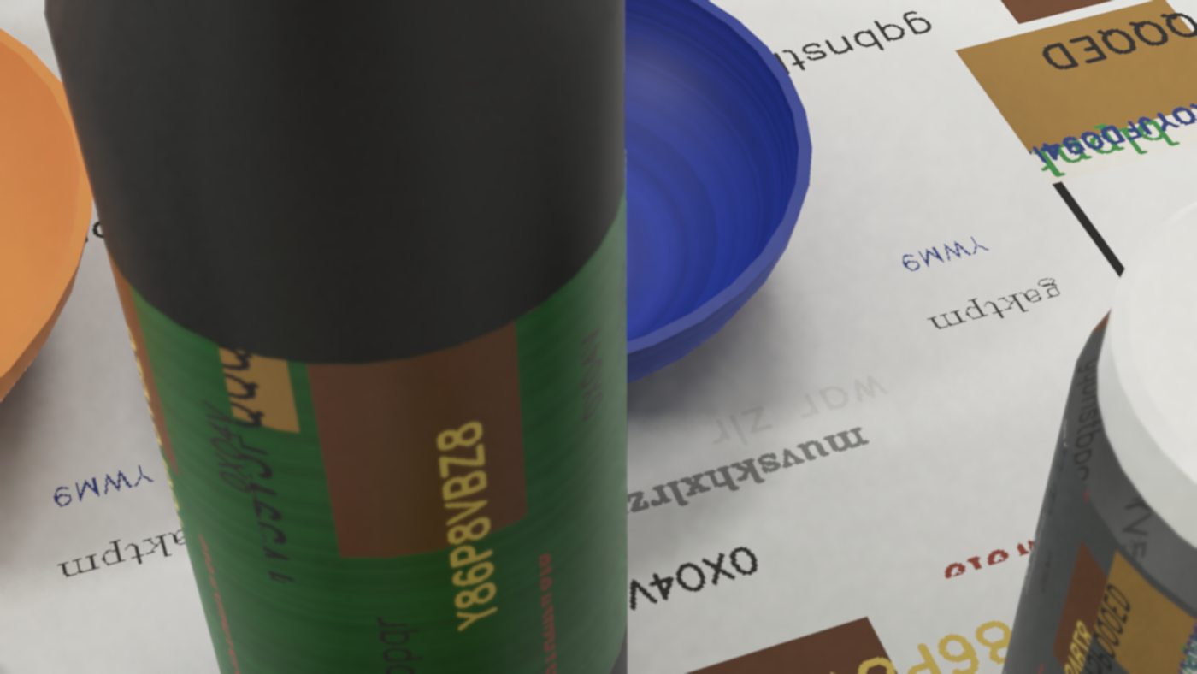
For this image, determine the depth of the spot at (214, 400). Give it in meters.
0.291
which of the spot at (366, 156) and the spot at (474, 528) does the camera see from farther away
spot at (474, 528)
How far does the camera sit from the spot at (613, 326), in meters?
0.309
